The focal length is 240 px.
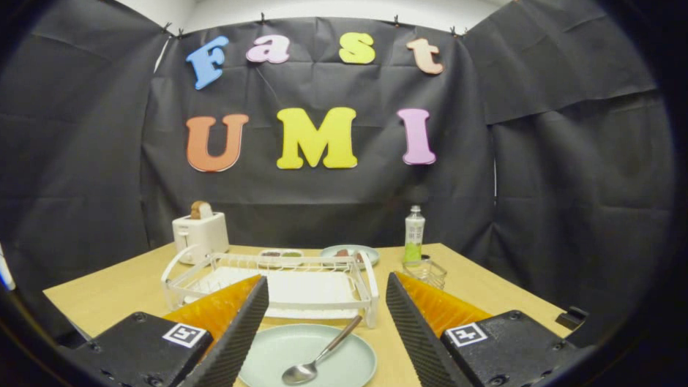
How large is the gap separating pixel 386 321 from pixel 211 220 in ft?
2.046

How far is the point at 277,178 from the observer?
0.979 meters

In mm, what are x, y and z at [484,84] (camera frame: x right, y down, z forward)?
(736, -624, 917)

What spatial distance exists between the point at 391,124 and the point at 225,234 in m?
0.869

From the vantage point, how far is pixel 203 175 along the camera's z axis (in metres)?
0.930

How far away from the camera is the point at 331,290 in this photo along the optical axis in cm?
52.5

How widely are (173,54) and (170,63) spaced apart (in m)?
0.078

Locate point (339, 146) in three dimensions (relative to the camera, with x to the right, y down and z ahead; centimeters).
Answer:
(-1.6, -23.0, 99.7)

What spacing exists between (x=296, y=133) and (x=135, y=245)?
3.306ft

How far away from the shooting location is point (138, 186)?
0.820 m

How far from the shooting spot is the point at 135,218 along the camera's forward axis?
786 mm

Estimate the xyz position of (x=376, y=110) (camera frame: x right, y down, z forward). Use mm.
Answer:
(151, -429, 997)

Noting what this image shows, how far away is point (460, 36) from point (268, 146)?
4.319 feet

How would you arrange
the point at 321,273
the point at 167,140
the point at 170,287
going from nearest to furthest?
1. the point at 170,287
2. the point at 321,273
3. the point at 167,140

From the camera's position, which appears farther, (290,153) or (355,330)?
(290,153)

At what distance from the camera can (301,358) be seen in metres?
0.262

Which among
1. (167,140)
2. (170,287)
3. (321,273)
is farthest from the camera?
(167,140)

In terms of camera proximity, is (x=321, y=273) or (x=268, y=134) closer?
(x=321, y=273)

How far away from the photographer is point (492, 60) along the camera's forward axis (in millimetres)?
804

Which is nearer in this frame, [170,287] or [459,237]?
[170,287]

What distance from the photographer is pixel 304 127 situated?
0.979 m

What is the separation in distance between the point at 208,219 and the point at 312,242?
1.530 ft

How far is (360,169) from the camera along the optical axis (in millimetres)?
1005
